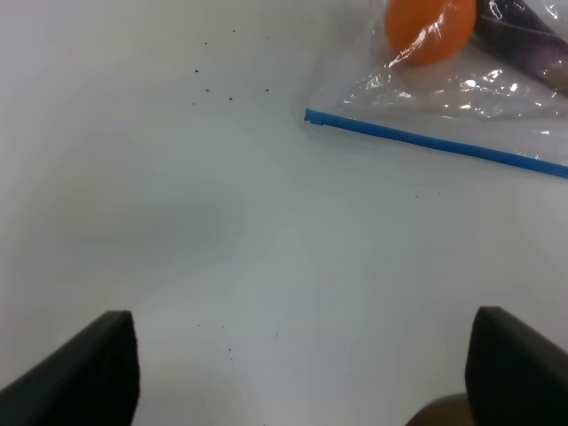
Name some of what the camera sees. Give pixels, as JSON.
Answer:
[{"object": "orange", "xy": [430, 28]}]

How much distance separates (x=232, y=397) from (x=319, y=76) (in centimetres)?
17.3

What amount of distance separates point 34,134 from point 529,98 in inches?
10.46

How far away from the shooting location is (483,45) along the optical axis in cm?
29.5

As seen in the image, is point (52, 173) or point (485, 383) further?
point (52, 173)

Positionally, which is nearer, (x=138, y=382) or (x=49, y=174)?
(x=138, y=382)

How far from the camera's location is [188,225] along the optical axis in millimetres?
277

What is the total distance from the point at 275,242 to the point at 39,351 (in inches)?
4.97

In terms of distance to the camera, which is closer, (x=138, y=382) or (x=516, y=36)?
(x=138, y=382)

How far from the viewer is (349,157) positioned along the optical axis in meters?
0.288

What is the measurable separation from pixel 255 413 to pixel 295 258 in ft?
0.254

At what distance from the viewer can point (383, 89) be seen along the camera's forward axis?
0.293 m

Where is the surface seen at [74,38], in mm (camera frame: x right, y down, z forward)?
(-114, -94, 289)

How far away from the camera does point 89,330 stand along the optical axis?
0.109 m

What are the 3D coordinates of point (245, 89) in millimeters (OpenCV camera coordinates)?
(-23, -69, 291)

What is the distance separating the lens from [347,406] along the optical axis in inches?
10.43

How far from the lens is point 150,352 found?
267 millimetres

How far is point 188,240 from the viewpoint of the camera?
0.276 meters
